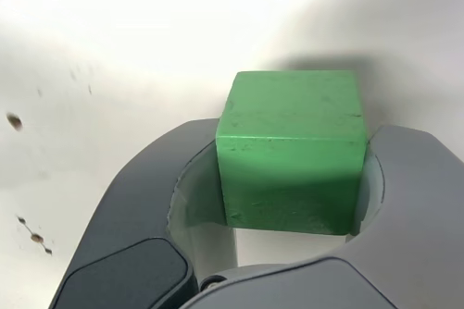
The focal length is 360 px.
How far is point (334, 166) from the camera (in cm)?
9.5
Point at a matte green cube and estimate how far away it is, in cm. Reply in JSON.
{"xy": [294, 151], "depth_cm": 9.5}
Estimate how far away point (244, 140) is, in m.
0.096
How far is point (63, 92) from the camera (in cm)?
21.0
